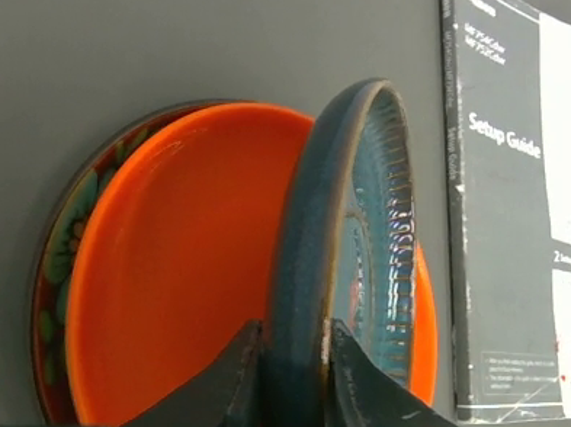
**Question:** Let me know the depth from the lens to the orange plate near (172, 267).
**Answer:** 17.4 cm

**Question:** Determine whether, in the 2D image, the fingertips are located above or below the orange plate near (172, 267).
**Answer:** below

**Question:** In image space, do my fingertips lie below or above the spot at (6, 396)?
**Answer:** above

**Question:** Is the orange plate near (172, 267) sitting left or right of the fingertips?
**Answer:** left

